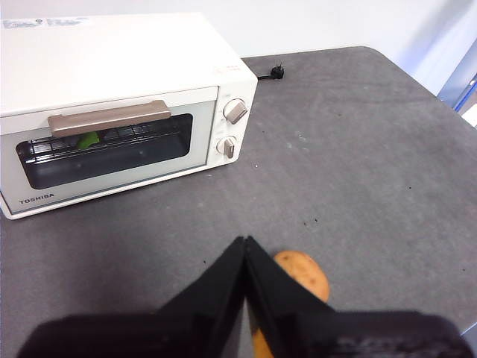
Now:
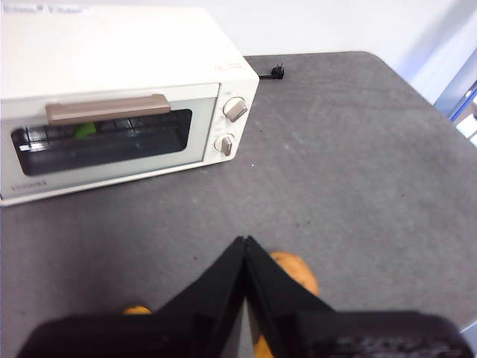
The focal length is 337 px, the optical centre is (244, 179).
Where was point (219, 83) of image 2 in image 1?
[218, 86]
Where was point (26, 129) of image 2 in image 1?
[31, 142]
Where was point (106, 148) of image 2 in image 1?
[110, 157]
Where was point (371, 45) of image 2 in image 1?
[369, 39]
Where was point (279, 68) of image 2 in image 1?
[279, 68]
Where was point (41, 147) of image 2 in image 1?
[46, 159]
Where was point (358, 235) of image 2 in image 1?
[366, 230]
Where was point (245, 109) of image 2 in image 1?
[245, 110]
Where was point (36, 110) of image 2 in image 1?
[39, 123]
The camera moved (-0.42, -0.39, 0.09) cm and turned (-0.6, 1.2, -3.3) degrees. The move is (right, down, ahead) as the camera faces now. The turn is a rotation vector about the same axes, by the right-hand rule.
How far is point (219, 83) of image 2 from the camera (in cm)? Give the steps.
Same point in image 1: (218, 86)
Lens distortion: small
Without the rotation = (218, 86) rotated by (0.6, -1.2, 3.3) degrees = (216, 80)
Disparity in x = 216 - 219 = -3 px, too small to triangulate
Estimated depth: about 46.3 cm
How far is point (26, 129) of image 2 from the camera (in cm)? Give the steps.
Same point in image 1: (31, 142)
Lens distortion: small
Without the rotation = (31, 142) rotated by (0.6, -1.2, 3.3) degrees = (23, 125)
Disparity in y = 125 - 129 = -4 px, too small to triangulate
Estimated depth: about 38.9 cm
